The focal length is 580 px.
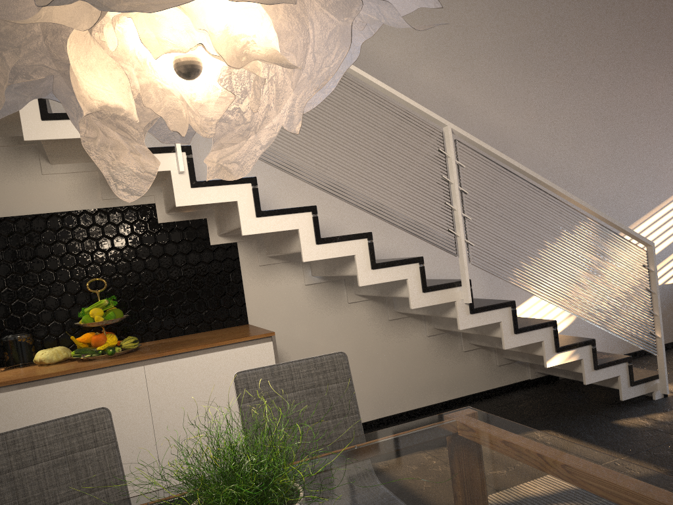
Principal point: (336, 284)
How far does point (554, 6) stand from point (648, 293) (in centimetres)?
249

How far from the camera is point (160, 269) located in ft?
11.6

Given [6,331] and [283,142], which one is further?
[6,331]

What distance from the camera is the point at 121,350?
122 inches

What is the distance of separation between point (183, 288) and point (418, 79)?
2255 millimetres

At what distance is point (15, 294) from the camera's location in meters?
3.25

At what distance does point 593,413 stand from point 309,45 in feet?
11.4

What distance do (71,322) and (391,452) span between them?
2426 millimetres

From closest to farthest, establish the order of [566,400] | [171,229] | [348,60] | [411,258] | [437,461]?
[348,60], [437,461], [411,258], [171,229], [566,400]

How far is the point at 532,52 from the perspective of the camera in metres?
4.62

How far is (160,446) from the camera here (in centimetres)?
298

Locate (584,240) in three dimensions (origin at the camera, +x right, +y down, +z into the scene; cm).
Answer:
(154, -27, 360)

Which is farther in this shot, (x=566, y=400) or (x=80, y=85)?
(x=566, y=400)

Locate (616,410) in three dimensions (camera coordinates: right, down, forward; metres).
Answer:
(1.84, 0.83, 3.82)

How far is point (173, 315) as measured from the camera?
3578 mm

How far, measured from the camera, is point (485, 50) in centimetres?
445

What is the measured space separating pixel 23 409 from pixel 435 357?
2.71 meters

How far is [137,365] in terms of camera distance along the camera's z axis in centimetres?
296

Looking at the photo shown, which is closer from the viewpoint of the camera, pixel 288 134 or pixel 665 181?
pixel 288 134

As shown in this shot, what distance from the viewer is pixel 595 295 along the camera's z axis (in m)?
3.64

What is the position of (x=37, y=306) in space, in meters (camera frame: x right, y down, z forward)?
(-1.69, 0.12, 3.29)

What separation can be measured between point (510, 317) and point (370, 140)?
1.35m

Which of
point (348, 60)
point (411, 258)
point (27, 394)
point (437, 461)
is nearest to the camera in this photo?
point (348, 60)
